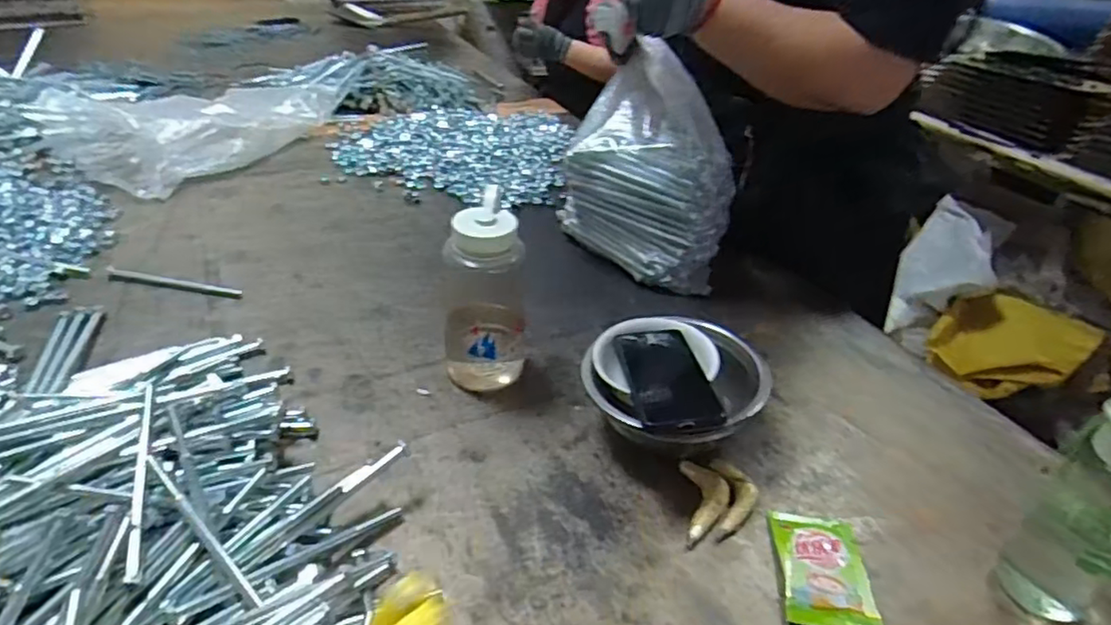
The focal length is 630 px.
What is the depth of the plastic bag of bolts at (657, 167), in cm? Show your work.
Edge pixels: (648, 37), (648, 286)
Physical size ≈ 35.0 cm
Size in the image = 286 - 37 = 249 px
Depth = focal length * physical size / size in the image = 630 * 35.0 / 249 = 88.6 cm
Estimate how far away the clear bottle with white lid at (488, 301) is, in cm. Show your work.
Edge pixels: (485, 187), (488, 392)
Physical size ≈ 22.7 cm
Size in the image = sqrt((488 - 485)^2 + (392 - 187)^2) = 205 px
Depth = focal length * physical size / size in the image = 630 * 22.7 / 205 = 69.8 cm
